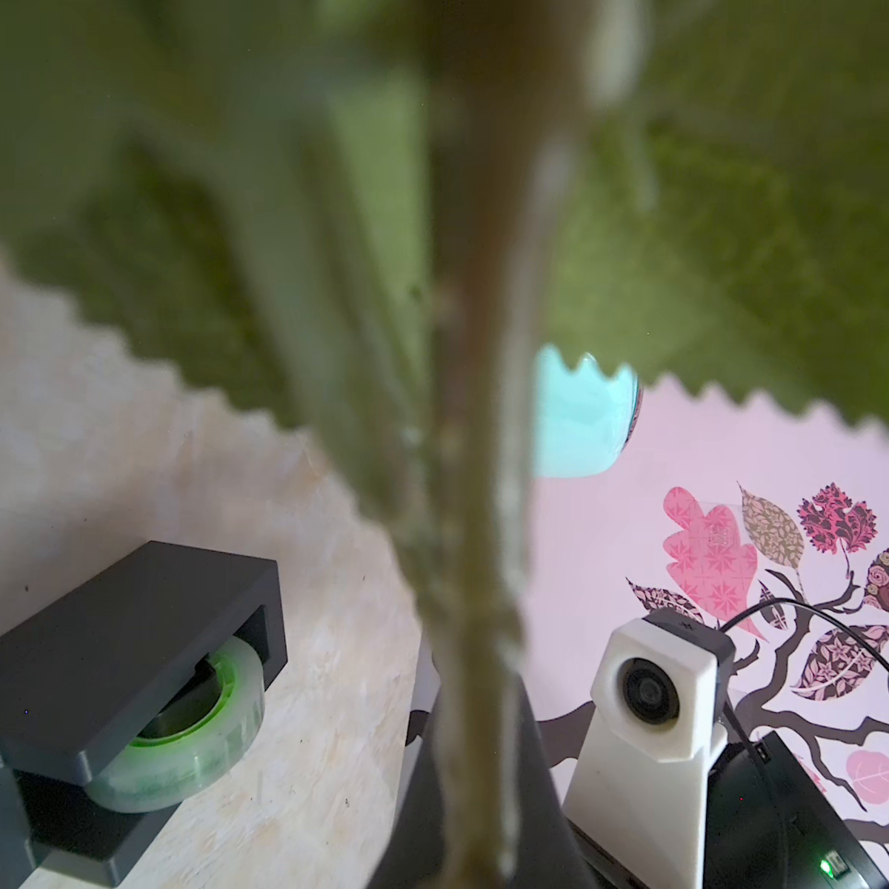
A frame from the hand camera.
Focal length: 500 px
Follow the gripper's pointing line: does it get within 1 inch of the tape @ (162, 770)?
No
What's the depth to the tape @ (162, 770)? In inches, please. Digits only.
4.9
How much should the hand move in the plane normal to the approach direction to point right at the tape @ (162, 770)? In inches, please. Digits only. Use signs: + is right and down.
[-3.1, 1.6]
